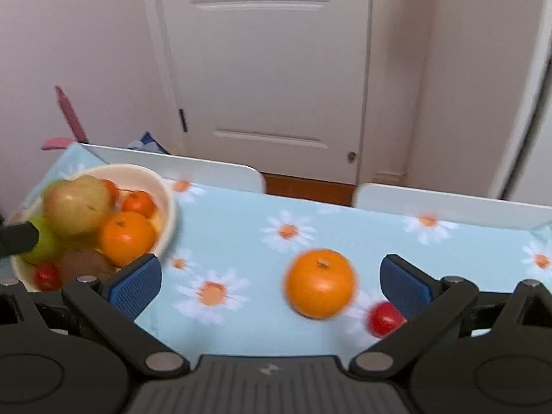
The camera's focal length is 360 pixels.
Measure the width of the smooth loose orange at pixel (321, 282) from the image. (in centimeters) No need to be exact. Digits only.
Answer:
6
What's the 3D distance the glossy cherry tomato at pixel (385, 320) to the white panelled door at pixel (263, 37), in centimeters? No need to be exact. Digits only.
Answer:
110
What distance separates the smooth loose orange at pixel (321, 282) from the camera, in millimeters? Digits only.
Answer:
267
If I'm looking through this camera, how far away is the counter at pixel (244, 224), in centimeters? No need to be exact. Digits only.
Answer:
37
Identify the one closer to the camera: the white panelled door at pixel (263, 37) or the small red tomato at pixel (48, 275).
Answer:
small red tomato
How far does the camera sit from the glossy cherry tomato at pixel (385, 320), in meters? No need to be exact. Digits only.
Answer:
0.26
